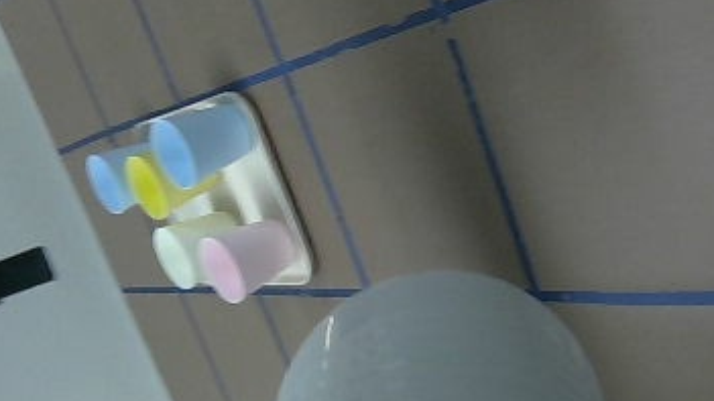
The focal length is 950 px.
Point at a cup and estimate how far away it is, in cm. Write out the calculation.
Position in the image: (245, 259)
Edges: (203, 275), (293, 248)
Apparent span = sqrt((293 - 203)^2 + (275 - 248)^2) = 94 px
True span: about 10.2 cm
Distance from the camera = focal length * true span / apparent span = 950 * 10.2 / 94 = 103.1 cm
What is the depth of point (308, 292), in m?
1.073
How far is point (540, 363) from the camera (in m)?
0.172
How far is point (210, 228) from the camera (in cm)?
109.2
